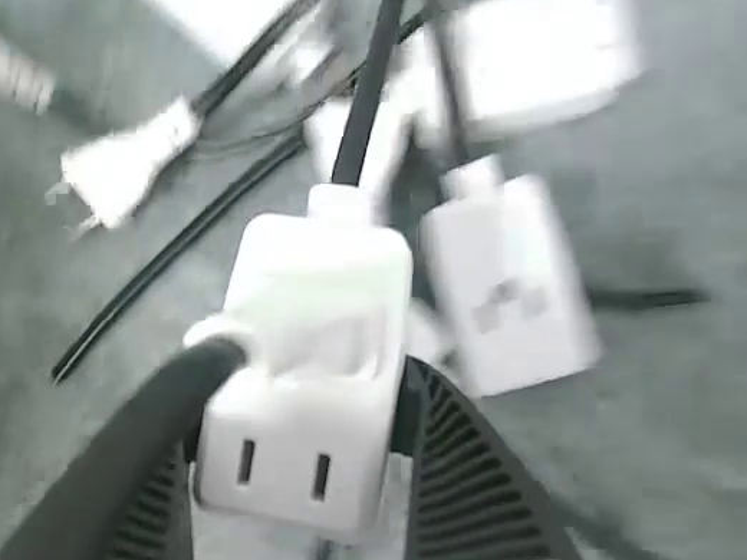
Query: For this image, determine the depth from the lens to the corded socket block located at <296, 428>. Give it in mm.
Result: Approximately 101 millimeters.
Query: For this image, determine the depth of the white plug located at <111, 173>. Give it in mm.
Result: Approximately 190 millimeters.
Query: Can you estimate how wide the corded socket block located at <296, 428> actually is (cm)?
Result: About 2.5 centimeters, judging by the image.
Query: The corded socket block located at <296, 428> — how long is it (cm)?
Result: Around 5.8 centimeters long.
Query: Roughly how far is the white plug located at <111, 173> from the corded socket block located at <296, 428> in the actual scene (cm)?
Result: They're about 12.0 centimeters apart.
